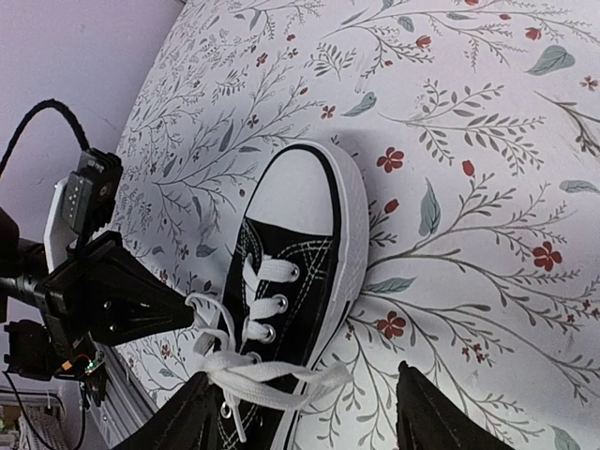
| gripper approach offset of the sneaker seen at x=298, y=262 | 0.073 metres |
